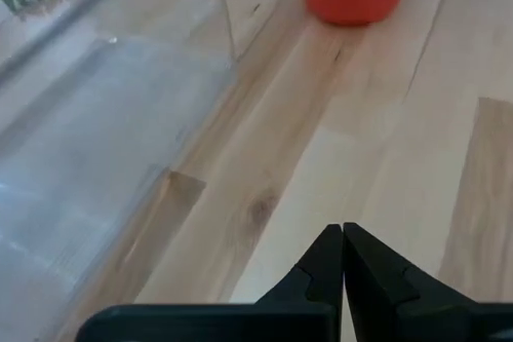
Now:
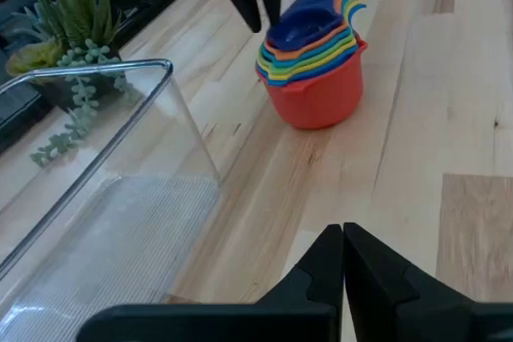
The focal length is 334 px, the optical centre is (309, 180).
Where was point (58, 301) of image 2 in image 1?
[43, 161]
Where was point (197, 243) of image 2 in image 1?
[203, 125]
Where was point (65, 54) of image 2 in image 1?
out of view
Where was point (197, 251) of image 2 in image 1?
[203, 133]
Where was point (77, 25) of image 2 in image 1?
out of view
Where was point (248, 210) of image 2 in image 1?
[263, 99]
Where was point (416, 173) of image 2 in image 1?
[451, 91]
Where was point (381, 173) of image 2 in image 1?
[413, 84]
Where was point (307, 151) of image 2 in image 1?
[334, 47]
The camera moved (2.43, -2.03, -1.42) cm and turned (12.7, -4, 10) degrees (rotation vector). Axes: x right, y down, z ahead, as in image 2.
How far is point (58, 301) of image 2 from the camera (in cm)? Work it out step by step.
Match in image 1: (43, 161)
Lens distortion: small
Corrected for the turn = (43, 161) rotated by (-12.7, 4, -10) degrees = (80, 278)
Disparity in y = 278 - 301 = -23 px
Pixels from centre = 278 - 180 = 98 px
Depth = (focal length * move down - pixels from centre * move ahead) / disparity = (334 * (-2.03) - 98 * (-1.42)) / (-23) = (-678.02 - (-139.16)) / (-23) = -538.86 / (-23) = 23.4 cm
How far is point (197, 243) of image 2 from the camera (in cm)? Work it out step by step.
Match in image 1: (203, 125)
Lens distortion: small
Corrected for the turn = (203, 125) rotated by (-12.7, 4, -10) degrees = (227, 216)
Disparity in x = 227 - 197 = 30 px
Pixels from centre = 227 - 309 = -82 px
Depth = (focal length * move right - pixels from centre * move ahead) / disparity = (334 * 2.43 - (-82) * (-1.42)) / 30 = (811.62 - 116.44) / 30 = 695.18 / 30 = 23.2 cm
